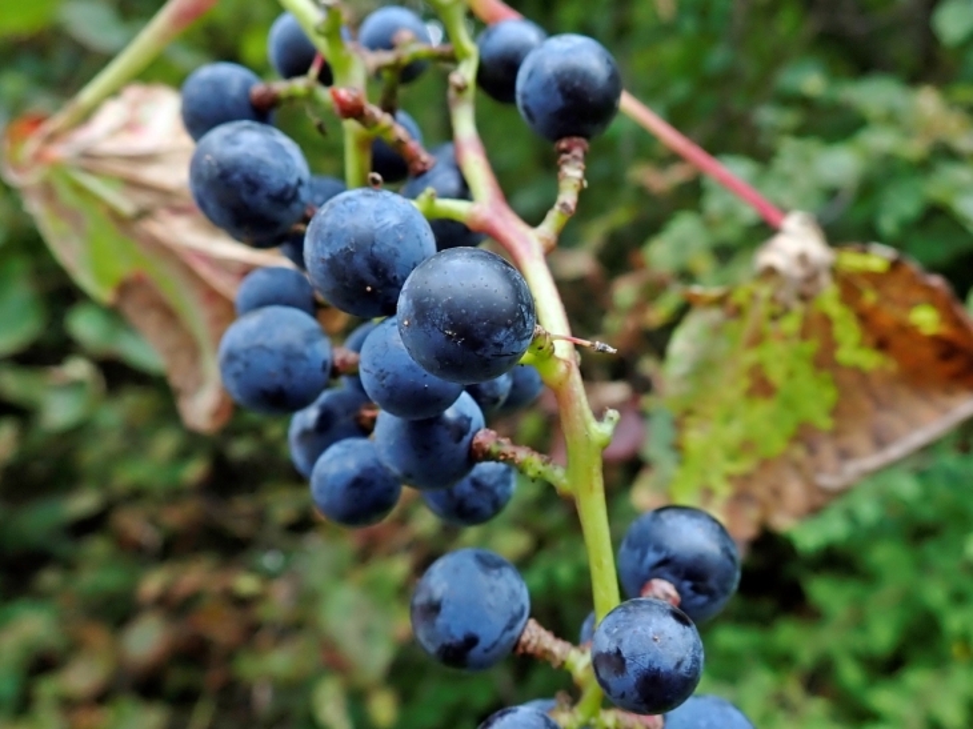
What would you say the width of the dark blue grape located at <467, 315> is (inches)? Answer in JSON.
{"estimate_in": 0.5}
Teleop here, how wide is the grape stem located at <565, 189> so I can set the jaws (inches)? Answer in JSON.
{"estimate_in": 0.1}
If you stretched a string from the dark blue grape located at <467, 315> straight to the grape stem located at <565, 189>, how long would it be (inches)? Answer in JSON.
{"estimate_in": 1.4}
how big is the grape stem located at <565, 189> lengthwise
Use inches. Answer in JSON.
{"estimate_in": 0.5}
